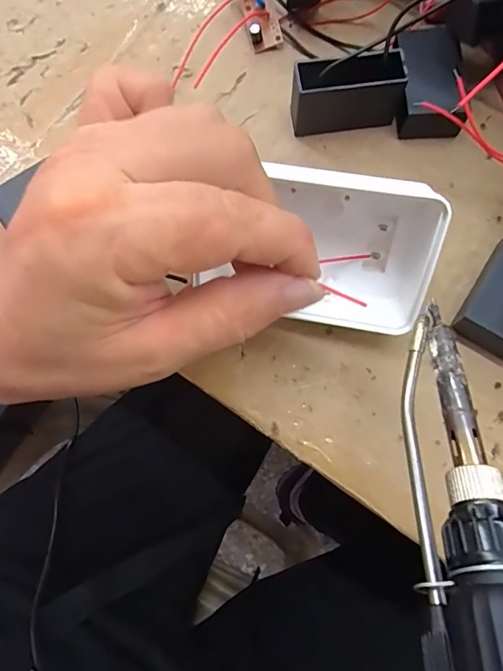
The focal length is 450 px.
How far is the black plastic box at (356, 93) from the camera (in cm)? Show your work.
Endpoints: (291, 99), (406, 84)
Actual size ≈ 5.4 cm
Apparent size = √((406 - 291)² + (99 - 84)²) = 116 px
Distance = focal length · actual size / apparent size = 450 · 5.4 / 116 = 20.9 cm
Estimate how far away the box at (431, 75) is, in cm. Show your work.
Endpoints: (427, 28), (431, 138)
Actual size ≈ 5.3 cm
Apparent size = √((431 - 427)² + (138 - 28)²) = 110 px
Distance = focal length · actual size / apparent size = 450 · 5.3 / 110 = 21.7 cm
